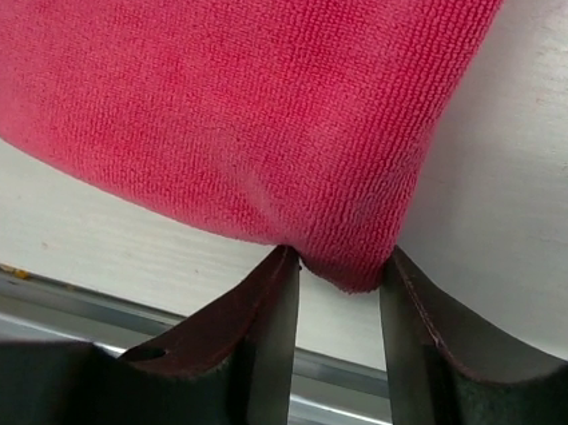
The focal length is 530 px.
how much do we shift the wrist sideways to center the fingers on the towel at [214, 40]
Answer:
1.1 in to the left
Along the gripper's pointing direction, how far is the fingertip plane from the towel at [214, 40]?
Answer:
0.9 in
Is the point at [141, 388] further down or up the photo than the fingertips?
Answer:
down
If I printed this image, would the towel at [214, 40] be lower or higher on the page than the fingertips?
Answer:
higher
